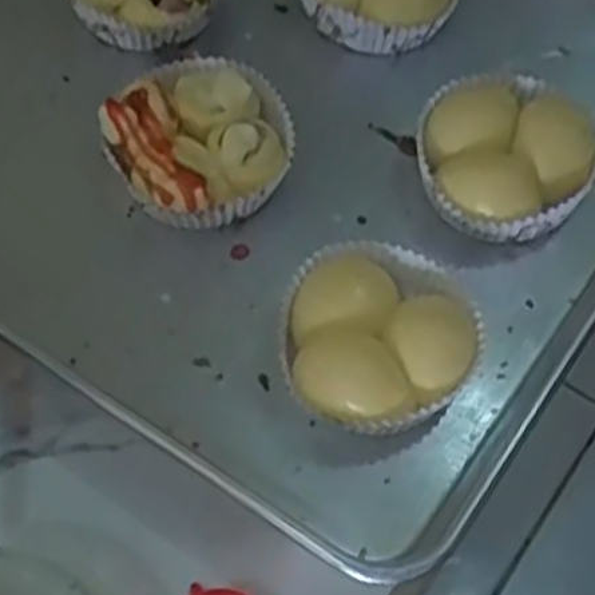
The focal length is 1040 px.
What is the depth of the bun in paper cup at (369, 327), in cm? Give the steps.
Edges: (280, 338), (484, 338)
True size ≈ 10.3 cm
Size in pixels = 484 − 280 = 204 px
Distance from the camera = focal length × true size ÷ size in pixels = 1040 × 10.3 ÷ 204 = 52.5 cm
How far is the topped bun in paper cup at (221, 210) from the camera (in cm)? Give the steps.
Edges: (102, 145), (294, 144)
True size ≈ 10.7 cm
Size in pixels = √((294 − 102)² + (145 − 144)²) = 192 px
Distance from the camera = focal length × true size ÷ size in pixels = 1040 × 10.7 ÷ 192 = 58.0 cm
